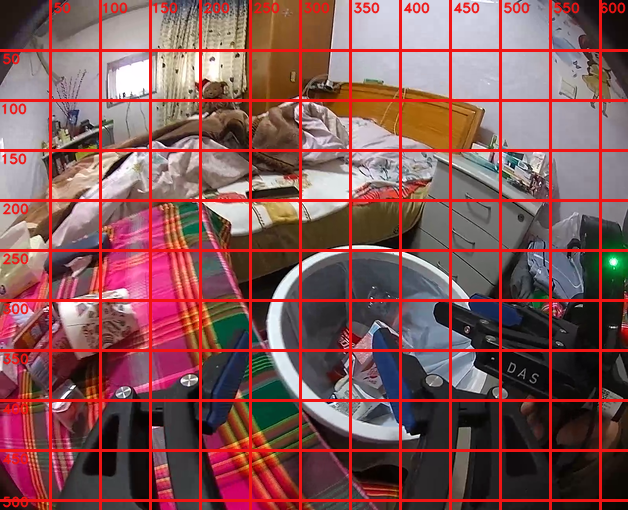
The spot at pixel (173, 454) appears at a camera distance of 4.0 cm.
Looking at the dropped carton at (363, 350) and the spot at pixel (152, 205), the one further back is the spot at pixel (152, 205).
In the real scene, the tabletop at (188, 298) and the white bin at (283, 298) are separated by 10.3 cm, point to point.
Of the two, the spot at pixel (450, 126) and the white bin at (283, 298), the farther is the spot at pixel (450, 126).
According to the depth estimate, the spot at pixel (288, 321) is 24.9 cm from the camera.
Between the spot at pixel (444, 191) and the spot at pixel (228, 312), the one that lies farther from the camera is the spot at pixel (444, 191).
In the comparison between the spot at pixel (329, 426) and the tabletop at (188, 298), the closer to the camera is the spot at pixel (329, 426).
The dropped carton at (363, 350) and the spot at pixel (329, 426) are 12.4 cm apart.
